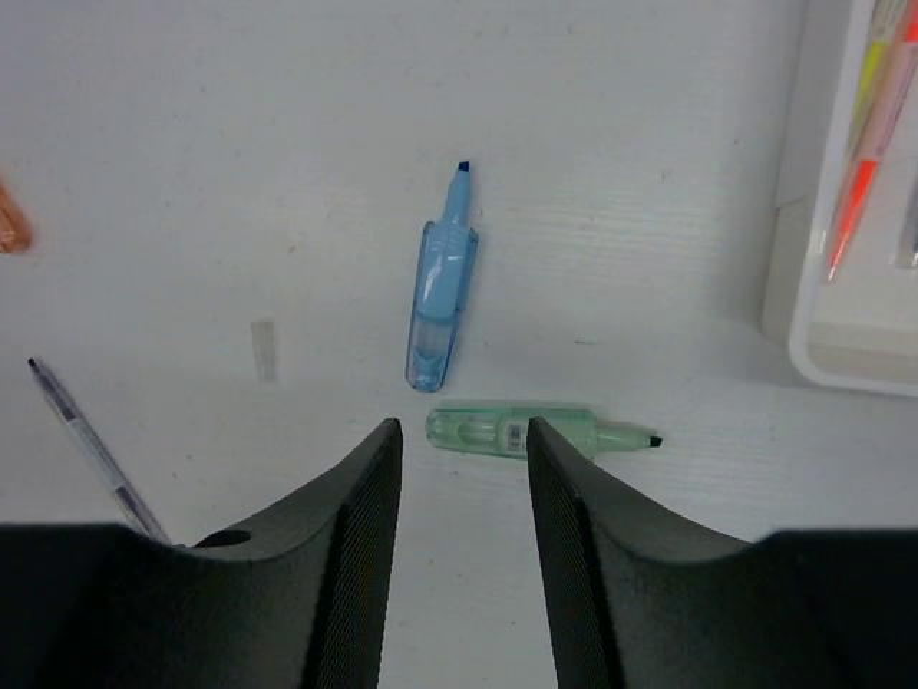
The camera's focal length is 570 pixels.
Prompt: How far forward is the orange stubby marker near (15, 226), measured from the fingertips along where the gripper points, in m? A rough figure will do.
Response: Roughly 0.18 metres.

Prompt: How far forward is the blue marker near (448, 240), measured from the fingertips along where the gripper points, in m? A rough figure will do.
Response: Roughly 0.13 metres.

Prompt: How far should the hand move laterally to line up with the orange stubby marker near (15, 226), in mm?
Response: Left by 258 millimetres.

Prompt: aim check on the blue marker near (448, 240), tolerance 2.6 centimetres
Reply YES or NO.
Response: NO.

